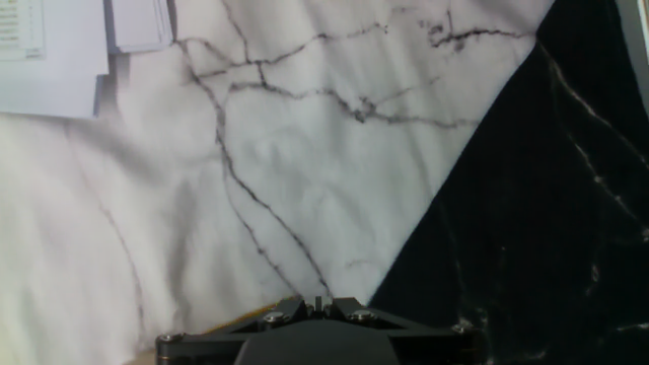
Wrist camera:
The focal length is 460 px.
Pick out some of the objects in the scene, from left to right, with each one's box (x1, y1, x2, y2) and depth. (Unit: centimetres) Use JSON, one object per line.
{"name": "white paper sheet", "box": [0, 0, 109, 80], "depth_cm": 31.9}
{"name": "white paper sheet", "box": [0, 76, 101, 119], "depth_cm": 31.5}

